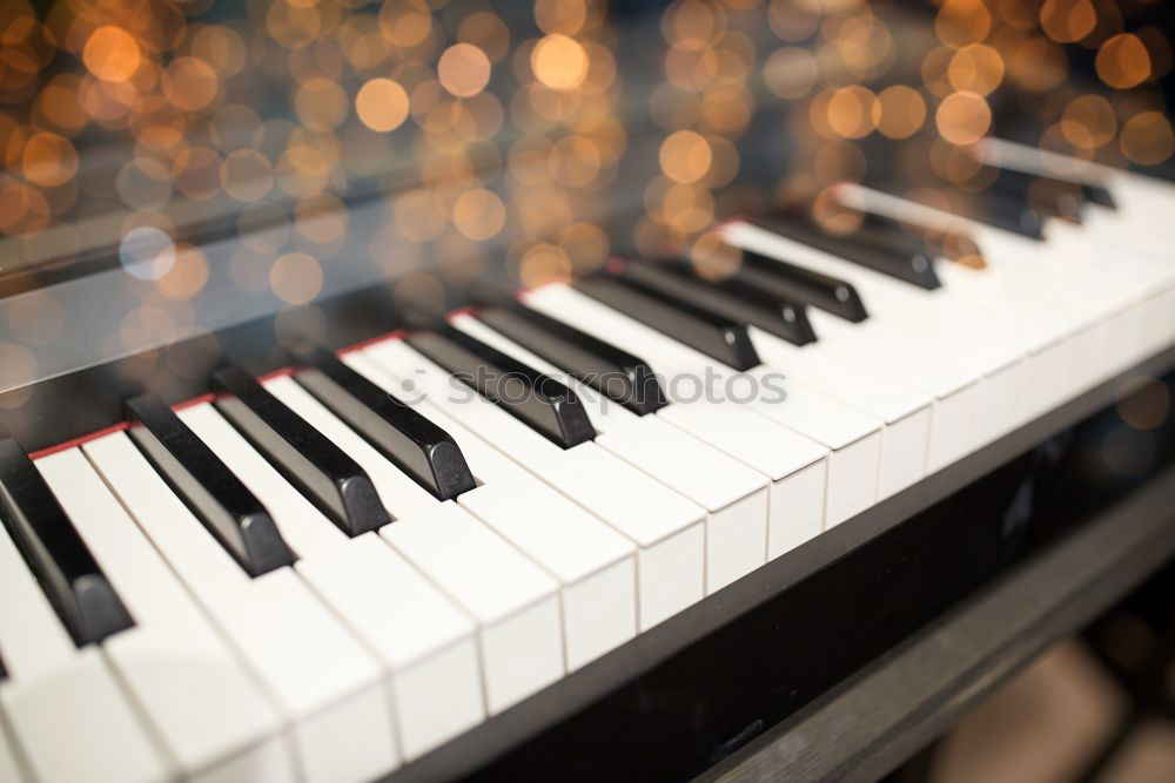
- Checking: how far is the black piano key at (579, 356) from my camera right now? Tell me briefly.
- Looks like 50.3 cm.
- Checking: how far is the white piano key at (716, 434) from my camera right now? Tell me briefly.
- Looks like 46.5 cm.
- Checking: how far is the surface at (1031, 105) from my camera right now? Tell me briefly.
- Looks like 71.5 cm.
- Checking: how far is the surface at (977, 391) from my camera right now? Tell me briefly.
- Looks like 49.8 cm.
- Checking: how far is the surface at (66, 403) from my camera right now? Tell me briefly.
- Looks like 47.2 cm.
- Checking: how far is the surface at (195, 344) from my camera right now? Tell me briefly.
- Looks like 49.0 cm.
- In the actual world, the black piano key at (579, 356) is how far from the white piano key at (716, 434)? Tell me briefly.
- I get 6.1 cm.
